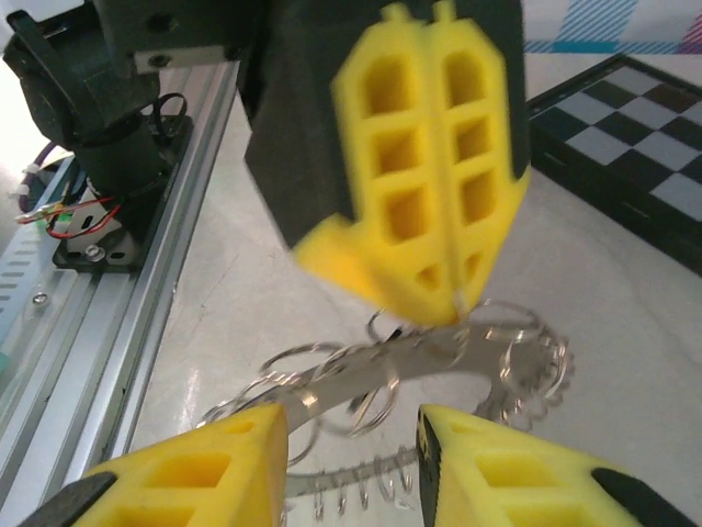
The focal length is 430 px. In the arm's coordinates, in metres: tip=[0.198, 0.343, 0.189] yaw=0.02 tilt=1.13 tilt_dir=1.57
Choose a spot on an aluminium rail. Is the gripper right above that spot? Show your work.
Aluminium rail: pixel (132, 286)
Where the gripper would land: below the image
Gap right in the image ≈ -0.162 m
Gap up in the image ≈ 0.164 m
Image right, in the arm's axes = (cos(yaw), sin(yaw)) = (cos(0.02), sin(0.02)) = (1.000, 0.020)
Image up, in the arm's axes = (-sin(yaw), cos(yaw)) = (-0.020, 1.000)
Move = gap right * image right + gap up * image up = -0.162 * (1.000, 0.020) + 0.164 * (-0.020, 1.000) = (-0.165, 0.161) m
New position = tip + move = (0.198, 0.343) + (-0.165, 0.161) = (0.033, 0.504) m
Distance to move = sqrt((-0.165)^2 + 0.161^2) = 0.231 m
Lined up (within 0.02 m)? 0.231 >= 0.02, so no
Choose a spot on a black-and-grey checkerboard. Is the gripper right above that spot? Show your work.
Black-and-grey checkerboard: pixel (642, 154)
Where the gripper would land: below the image
Gap right in the image ≈ 0.256 m
Gap up in the image ≈ 0.269 m
Image right, in the arm's axes = (cos(yaw), sin(yaw)) = (cos(0.02), sin(0.02)) = (1.000, 0.020)
Image up, in the arm's axes = (-sin(yaw), cos(yaw)) = (-0.020, 1.000)
Move = gap right * image right + gap up * image up = 0.256 * (1.000, 0.020) + 0.269 * (-0.020, 1.000) = (0.251, 0.274) m
New position = tip + move = (0.198, 0.343) + (0.251, 0.274) = (0.449, 0.617) m
Distance to move = sqrt(0.251^2 + 0.274^2) = 0.372 m
Lined up (within 0.02 m)? 0.372 >= 0.02, so no
